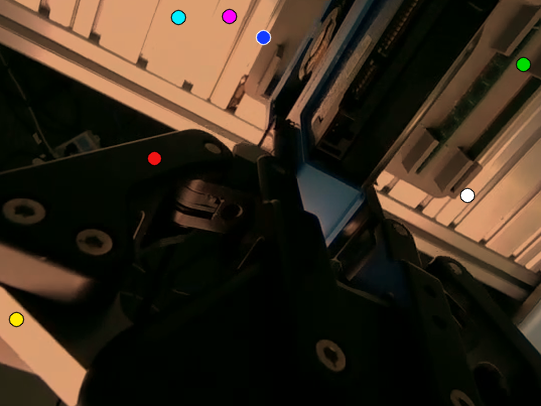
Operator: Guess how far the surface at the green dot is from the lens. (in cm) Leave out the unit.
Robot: 29.1
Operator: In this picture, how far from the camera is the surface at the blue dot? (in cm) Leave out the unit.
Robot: 30.1
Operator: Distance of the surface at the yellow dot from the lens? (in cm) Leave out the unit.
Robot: 6.6
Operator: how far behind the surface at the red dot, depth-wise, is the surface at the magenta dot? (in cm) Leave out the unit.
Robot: 19.8
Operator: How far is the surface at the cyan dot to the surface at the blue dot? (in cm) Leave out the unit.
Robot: 6.5
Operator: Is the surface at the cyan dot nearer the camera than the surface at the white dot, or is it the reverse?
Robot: surface at the cyan dot
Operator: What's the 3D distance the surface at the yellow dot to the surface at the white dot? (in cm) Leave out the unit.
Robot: 37.2
